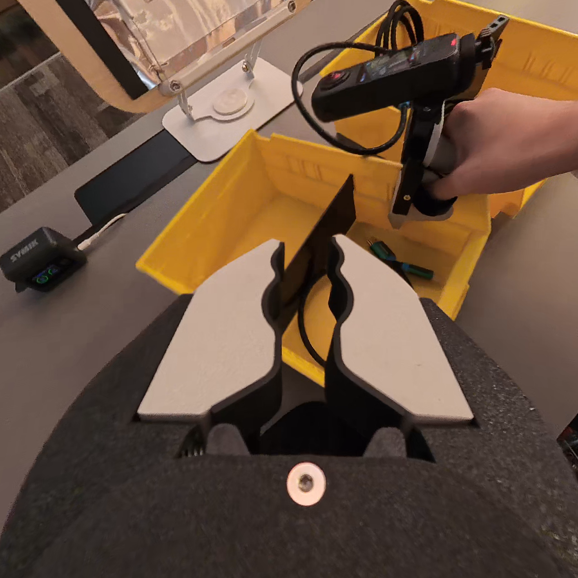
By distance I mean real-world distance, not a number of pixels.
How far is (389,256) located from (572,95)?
32.7 centimetres

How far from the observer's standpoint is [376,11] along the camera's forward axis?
55.7 cm

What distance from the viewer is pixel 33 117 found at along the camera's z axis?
1899 mm

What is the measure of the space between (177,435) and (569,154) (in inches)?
10.64

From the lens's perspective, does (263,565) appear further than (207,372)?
No

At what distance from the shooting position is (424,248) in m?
0.362

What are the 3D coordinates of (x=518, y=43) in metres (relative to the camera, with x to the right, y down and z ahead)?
(0.299, -0.321, 0.364)

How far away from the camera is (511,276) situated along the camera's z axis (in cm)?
35.3

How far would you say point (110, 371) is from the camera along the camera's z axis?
75mm

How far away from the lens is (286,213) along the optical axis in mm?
439

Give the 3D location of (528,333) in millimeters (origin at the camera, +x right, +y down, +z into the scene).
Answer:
(261, 46, 331)

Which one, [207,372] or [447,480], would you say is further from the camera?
[207,372]

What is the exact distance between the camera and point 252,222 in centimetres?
44.5

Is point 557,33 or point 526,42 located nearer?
point 557,33

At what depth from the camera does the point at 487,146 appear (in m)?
0.221

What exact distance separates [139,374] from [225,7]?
1.538 ft

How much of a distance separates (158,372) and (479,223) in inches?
12.22

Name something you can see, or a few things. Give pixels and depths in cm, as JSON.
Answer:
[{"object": "black divider", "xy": [337, 208], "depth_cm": 34.0}]
